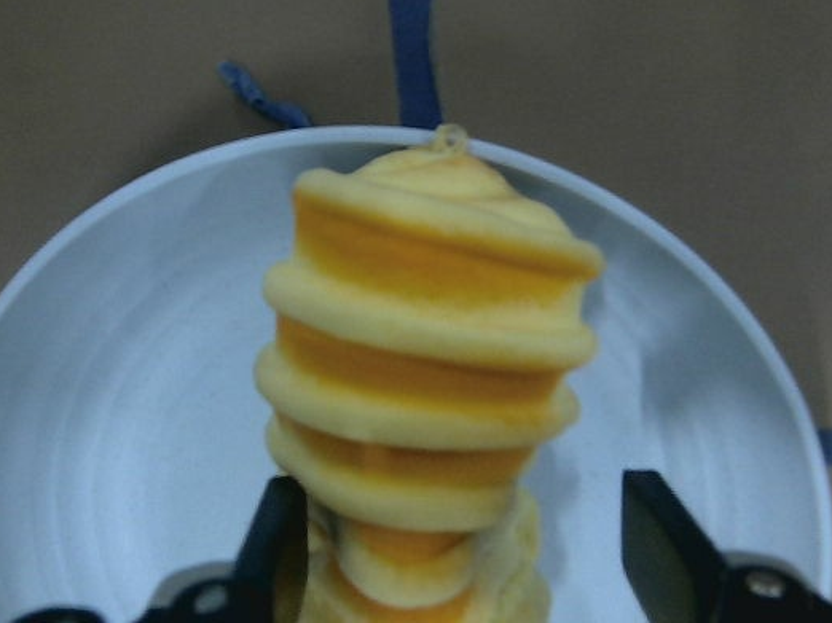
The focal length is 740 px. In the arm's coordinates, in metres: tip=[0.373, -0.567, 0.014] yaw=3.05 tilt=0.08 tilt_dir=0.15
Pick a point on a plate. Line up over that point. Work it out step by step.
Plate: at (101, 464)
Where the gripper would land: (461, 509)
Offset right in the image ≈ -0.091 m
Offset up in the image ≈ 0.000 m
Image right, in the arm's axes = (cos(yaw), sin(yaw)) = (cos(3.05), sin(3.05)) = (-0.996, 0.091)
Image up, in the arm's axes = (-sin(yaw), cos(yaw)) = (-0.091, -0.996)
Move = offset right × image right + offset up × image up = -0.091 × (-0.996, 0.091) + 0.000 × (-0.091, -0.996) = (0.091, -0.008) m
Goal = tip + move = (0.373, -0.567) + (0.091, -0.008) = (0.464, -0.575) m
Length of the move = √(0.091² + (-0.008)²) = 0.091 m
Lined up to begin with (within 0.02 m)? 0.091 ≥ 0.02, so no
